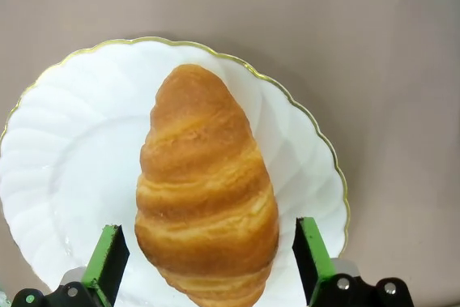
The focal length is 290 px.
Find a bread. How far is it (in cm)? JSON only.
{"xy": [206, 228], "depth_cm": 11.4}
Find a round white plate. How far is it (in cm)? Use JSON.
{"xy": [77, 127], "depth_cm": 14.8}
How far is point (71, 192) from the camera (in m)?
0.170
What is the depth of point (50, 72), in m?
0.130
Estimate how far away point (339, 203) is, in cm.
14.0
